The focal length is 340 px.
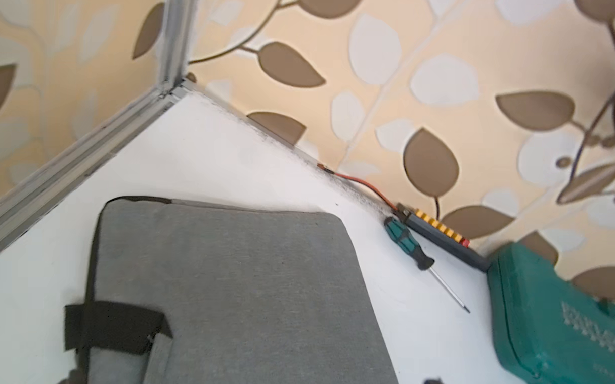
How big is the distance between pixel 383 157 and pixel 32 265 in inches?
18.76

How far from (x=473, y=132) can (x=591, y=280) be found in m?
0.311

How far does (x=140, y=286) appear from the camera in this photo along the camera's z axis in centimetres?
27.6

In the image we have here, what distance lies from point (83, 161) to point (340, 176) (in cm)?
37.7

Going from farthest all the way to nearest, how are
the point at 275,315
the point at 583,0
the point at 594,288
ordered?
the point at 594,288 → the point at 583,0 → the point at 275,315

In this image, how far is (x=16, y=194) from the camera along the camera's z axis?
0.312 m

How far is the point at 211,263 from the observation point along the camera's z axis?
0.323 m

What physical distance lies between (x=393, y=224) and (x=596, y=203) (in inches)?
10.38

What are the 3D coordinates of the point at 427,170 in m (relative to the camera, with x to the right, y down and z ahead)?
(0.175, -0.029, 0.550)

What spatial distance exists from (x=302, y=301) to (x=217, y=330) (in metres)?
0.094

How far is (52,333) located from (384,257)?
40.1 centimetres

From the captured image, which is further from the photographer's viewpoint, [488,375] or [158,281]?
[488,375]

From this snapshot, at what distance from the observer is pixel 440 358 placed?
43.1 centimetres

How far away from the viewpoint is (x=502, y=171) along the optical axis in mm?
526

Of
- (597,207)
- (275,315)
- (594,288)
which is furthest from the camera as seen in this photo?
(594,288)

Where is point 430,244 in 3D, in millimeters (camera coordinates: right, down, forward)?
(181, 76, 553)

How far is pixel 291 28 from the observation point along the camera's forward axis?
1.553 feet

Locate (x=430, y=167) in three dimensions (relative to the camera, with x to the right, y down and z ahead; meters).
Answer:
(0.178, -0.033, 0.545)

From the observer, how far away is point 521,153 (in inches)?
19.89

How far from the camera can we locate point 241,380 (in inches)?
10.75

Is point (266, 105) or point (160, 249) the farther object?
point (266, 105)

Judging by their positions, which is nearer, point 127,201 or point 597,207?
point 127,201

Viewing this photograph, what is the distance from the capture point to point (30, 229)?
0.292 metres
